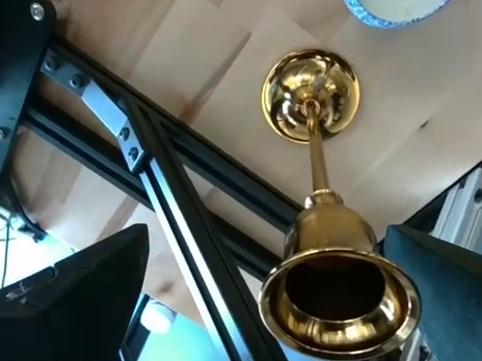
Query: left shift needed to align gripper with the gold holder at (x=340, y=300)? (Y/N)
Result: N
